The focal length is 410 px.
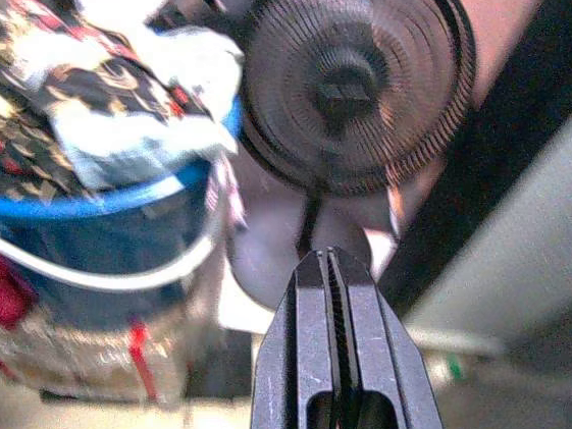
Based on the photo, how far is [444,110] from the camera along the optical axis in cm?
55.3

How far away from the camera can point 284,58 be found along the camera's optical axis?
538 millimetres

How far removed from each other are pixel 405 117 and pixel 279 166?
0.655ft

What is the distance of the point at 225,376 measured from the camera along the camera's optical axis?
2.483ft

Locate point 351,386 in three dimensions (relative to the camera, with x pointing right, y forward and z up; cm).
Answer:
(1.1, 7.1, -2.9)

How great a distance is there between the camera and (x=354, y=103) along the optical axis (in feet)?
1.85

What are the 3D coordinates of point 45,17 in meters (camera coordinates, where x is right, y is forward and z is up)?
(-0.241, 0.409, 0.197)

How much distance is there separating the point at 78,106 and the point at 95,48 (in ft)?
0.26

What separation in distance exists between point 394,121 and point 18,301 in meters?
0.53

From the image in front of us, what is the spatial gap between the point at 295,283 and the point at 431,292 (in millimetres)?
699

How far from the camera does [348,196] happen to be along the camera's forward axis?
2.203 ft

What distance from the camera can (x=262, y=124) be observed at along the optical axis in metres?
0.60

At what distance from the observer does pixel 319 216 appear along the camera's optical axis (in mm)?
859

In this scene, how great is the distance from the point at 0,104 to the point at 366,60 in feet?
1.35

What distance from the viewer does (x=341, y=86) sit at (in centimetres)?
55.2

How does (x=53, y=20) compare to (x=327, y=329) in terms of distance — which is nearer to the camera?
(x=327, y=329)

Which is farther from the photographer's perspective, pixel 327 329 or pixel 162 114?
pixel 162 114

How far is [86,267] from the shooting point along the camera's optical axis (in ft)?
1.16

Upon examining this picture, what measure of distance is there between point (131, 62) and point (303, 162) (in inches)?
11.96

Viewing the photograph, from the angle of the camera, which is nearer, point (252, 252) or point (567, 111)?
point (567, 111)

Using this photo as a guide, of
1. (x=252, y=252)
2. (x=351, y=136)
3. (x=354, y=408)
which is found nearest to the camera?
(x=354, y=408)

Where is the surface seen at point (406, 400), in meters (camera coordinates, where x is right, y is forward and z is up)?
(0.020, 0.068, -0.030)

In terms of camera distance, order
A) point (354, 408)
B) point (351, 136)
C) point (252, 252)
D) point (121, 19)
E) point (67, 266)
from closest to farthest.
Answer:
1. point (354, 408)
2. point (67, 266)
3. point (121, 19)
4. point (351, 136)
5. point (252, 252)
